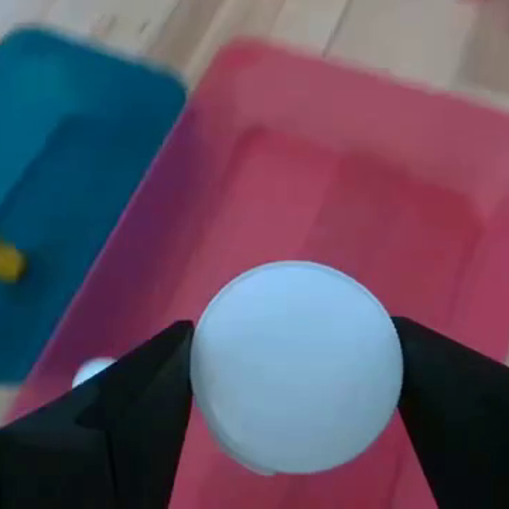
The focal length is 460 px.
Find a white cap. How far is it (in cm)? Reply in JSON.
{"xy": [296, 351], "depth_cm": 9.5}
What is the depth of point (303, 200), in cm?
29.6
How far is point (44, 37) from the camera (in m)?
0.27
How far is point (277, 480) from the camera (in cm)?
24.4
